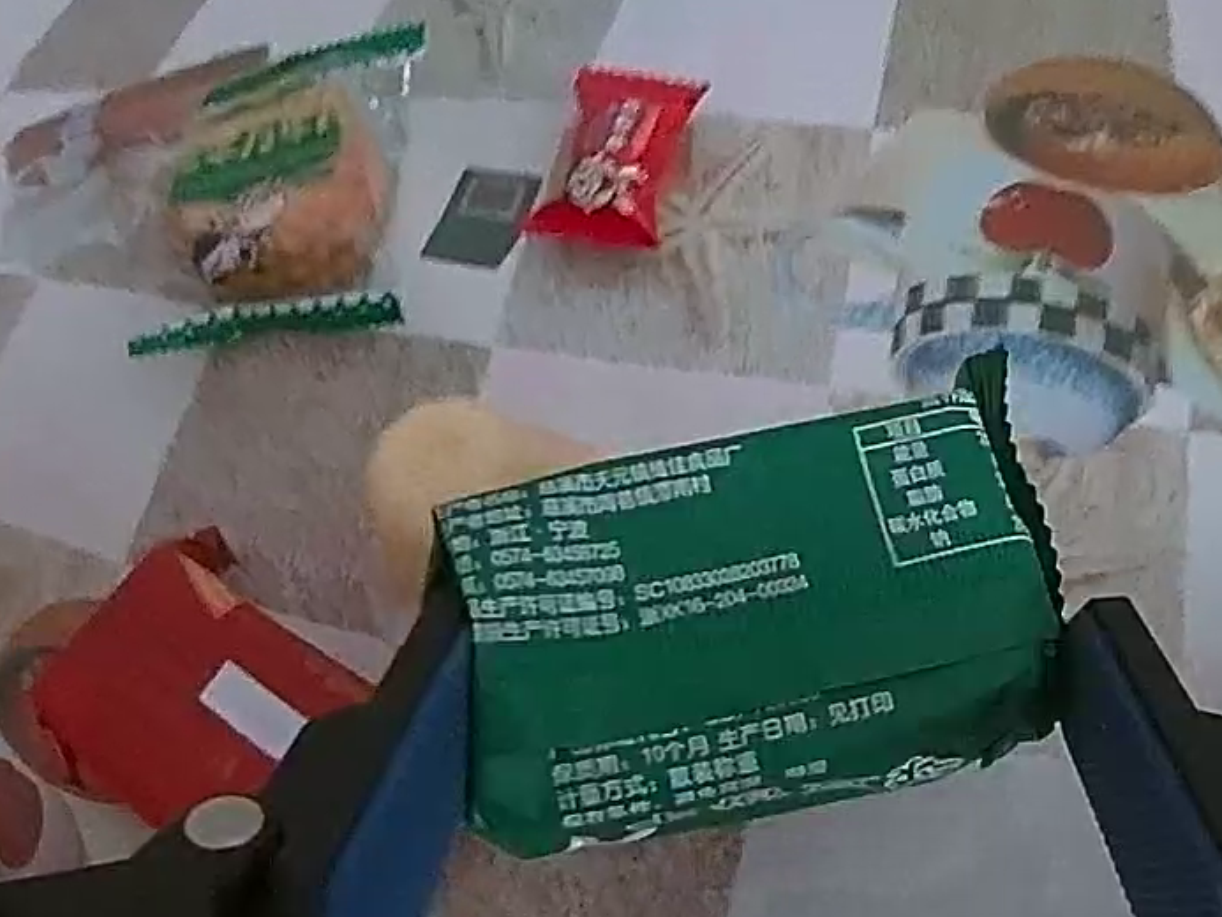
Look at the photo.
If the green-edged cookie packet at 272,180 were in the middle of the frame, which direction, left or right, would the camera turn to put the green snack packet at 750,633 there instead?
Right.
With pixel x increasing to the right, is the image centre's x minus the red packet at 166,676's x-coordinate negative or positive?
Positive.
From the camera's view, the small red candy at 611,156 is not on which side of the green-edged cookie packet at 272,180: right or left?
Left.
Picture a shutter sliding up over the image from the bottom. Which gets covered first: the green snack packet at 750,633 or the small red candy at 611,156?
The green snack packet.
Measuring in pixels up from the bottom edge of the photo, is the green snack packet at 750,633 at a greater height than the green-edged cookie packet at 272,180?
No.
